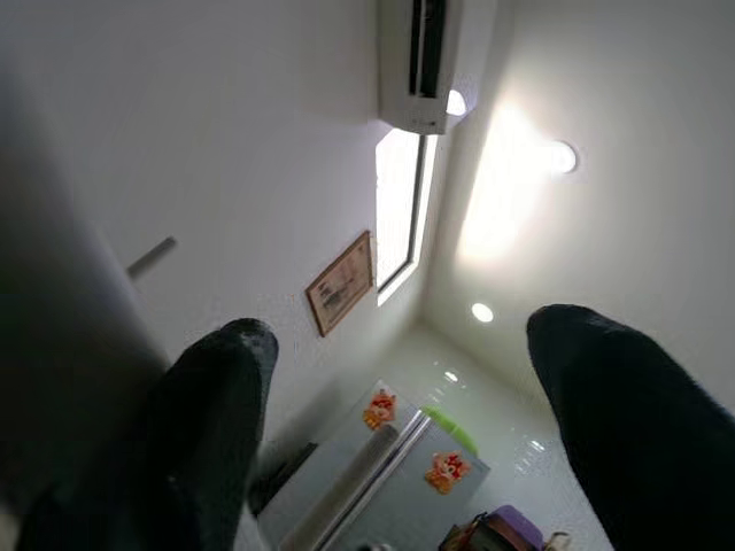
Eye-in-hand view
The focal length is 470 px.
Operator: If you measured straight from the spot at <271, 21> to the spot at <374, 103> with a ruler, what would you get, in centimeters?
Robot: roughly 30.9 centimeters
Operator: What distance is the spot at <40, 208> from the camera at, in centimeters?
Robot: roughly 7.0 centimeters
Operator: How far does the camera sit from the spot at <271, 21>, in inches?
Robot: roughly 30.9 inches
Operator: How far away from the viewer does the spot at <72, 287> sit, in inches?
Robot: roughly 2.8 inches
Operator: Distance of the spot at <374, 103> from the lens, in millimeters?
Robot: roughly 1033 millimeters
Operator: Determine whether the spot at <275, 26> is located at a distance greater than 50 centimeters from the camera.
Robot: yes
